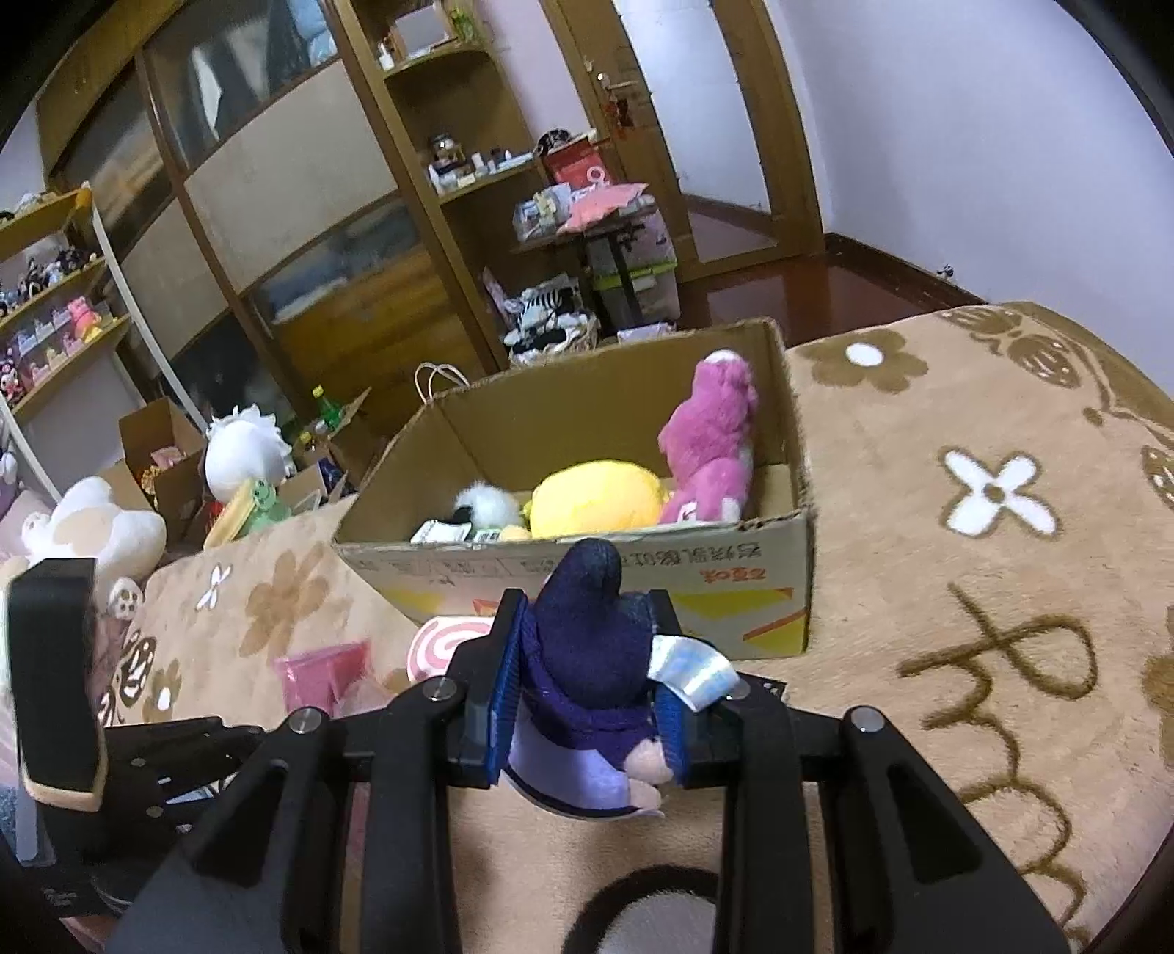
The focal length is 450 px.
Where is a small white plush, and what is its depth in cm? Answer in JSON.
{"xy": [485, 503], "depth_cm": 30.9}
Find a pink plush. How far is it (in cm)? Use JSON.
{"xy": [716, 441], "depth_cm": 20.9}
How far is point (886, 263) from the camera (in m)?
1.368
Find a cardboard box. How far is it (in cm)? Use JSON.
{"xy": [489, 572], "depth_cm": 19.0}
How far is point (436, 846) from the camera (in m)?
0.044
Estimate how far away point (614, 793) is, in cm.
9.1
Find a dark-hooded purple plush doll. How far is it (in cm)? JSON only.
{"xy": [595, 661], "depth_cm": 8.8}
